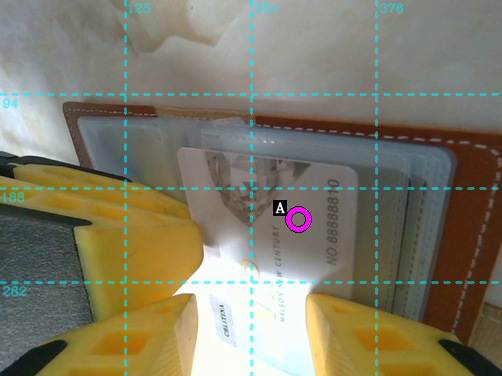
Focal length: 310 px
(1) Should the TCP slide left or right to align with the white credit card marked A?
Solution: Right.
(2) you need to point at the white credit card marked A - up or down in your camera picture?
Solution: Up.
